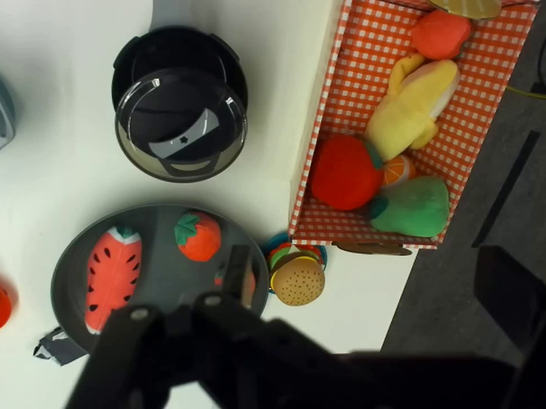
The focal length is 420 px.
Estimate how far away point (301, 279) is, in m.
0.507
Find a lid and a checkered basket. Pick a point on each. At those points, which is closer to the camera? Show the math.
Lid: at (181, 112), depth ≈ 34.9 cm
Checkered basket: at (376, 21), depth ≈ 43.1 cm
Comparison: 34.9 < 43.1
Answer: lid
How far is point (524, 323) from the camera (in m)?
0.128
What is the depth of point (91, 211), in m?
0.470
